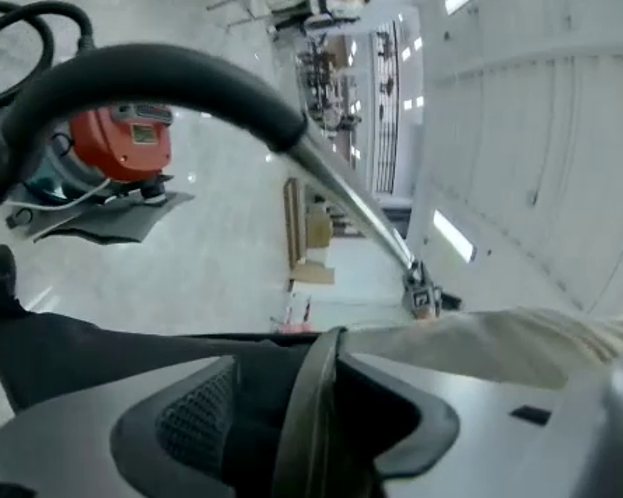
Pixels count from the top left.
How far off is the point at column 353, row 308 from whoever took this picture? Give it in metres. From the viewpoint of this photo, the point at column 353, row 308 is 4.090 metres away.
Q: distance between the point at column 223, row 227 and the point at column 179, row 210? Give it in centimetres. Between the point at column 223, row 227 and the point at column 179, row 210, the distance is 53.9 centimetres.
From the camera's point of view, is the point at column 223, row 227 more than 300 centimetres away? nope
